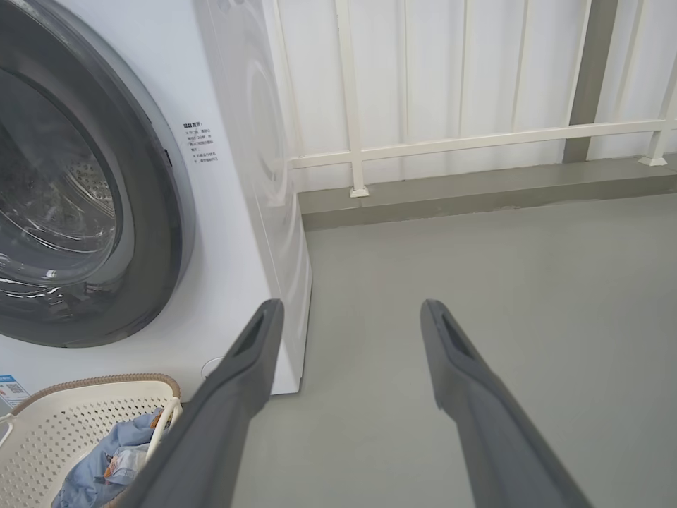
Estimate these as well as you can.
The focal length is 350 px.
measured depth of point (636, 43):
41.4 inches
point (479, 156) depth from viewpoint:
54.4 inches
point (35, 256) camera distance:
20.8 inches
